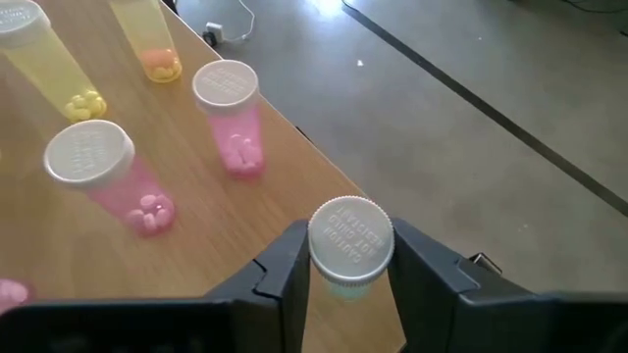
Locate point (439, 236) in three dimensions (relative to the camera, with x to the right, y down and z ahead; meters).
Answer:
(0.462, 0.236, 1.234)

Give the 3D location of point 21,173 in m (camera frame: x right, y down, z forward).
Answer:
(-0.157, -0.002, 0.165)

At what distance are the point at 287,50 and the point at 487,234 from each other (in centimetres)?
128.5

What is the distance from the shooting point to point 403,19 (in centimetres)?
188.3

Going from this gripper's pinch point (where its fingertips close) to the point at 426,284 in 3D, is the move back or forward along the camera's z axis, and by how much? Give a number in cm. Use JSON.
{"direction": "back", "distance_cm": 3.7}

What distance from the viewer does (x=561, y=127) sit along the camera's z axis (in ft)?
5.303

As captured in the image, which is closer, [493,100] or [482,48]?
[493,100]

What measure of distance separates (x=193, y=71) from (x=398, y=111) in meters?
1.413

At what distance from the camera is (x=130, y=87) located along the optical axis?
199mm

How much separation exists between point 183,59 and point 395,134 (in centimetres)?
131.7

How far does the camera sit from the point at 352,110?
149.6cm

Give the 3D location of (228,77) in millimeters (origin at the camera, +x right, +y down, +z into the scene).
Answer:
(-38, -41, 132)

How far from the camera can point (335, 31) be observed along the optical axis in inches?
69.43

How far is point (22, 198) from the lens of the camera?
0.159 metres

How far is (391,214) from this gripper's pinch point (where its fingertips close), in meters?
1.184

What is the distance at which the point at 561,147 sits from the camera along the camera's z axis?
1.551 meters

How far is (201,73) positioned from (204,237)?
8.0 cm

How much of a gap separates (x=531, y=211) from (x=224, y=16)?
5.952 feet

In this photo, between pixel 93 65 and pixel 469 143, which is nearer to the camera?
pixel 93 65

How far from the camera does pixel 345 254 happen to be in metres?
0.092

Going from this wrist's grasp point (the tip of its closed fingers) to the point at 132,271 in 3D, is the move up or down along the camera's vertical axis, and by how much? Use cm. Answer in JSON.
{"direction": "down", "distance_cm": 2.7}

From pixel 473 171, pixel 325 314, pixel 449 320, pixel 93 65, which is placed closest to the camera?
pixel 449 320

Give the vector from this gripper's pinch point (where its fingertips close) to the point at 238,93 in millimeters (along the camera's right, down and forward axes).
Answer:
(-44, -52, 20)

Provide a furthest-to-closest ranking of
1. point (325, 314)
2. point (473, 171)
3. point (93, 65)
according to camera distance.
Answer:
point (473, 171)
point (93, 65)
point (325, 314)

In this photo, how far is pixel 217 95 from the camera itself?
4.99 inches

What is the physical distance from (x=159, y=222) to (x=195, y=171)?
3.4 centimetres

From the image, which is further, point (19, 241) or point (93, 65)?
point (93, 65)
